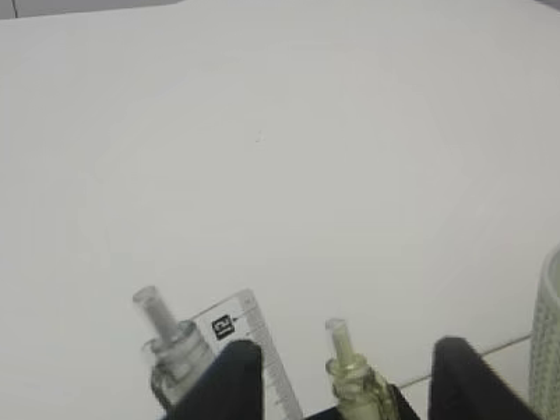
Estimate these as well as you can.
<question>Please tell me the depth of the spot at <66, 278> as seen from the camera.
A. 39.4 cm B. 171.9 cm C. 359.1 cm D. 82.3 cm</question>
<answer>A</answer>
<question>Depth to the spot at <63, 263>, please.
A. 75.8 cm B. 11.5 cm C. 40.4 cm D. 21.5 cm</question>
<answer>C</answer>
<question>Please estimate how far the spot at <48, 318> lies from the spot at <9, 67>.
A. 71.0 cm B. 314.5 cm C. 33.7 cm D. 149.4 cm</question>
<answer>C</answer>
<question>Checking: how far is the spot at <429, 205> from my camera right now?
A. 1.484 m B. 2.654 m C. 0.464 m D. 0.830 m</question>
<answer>C</answer>
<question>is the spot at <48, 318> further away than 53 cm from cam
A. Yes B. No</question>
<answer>B</answer>
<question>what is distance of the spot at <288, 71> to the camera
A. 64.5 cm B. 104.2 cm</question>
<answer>A</answer>
